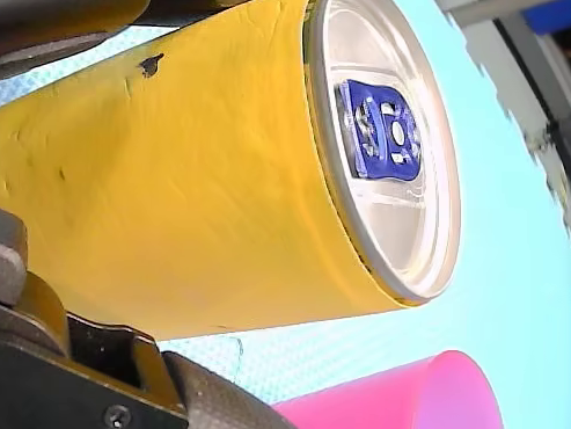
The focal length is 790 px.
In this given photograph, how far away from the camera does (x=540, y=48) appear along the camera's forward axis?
2461mm

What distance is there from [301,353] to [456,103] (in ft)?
0.987

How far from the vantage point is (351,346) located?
0.393m

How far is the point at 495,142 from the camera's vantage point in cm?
64.0

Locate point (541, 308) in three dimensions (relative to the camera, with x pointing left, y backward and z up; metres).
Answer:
(-0.236, -0.678, -0.083)

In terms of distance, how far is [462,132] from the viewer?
1.931 ft

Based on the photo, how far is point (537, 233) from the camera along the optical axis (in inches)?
27.76

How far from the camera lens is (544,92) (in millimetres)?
2591

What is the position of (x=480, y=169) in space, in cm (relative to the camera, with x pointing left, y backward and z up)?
(-15.4, -60.3, 3.6)

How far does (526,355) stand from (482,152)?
174 millimetres

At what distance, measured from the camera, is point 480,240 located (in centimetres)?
57.3

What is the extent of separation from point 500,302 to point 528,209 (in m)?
0.139

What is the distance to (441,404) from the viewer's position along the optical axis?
0.254 meters

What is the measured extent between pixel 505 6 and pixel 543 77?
94.6 cm

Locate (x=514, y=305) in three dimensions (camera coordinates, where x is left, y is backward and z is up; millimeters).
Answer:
(-189, -616, -72)

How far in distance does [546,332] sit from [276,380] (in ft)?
1.397

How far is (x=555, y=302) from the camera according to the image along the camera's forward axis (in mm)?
723

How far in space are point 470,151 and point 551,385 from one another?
0.825 ft
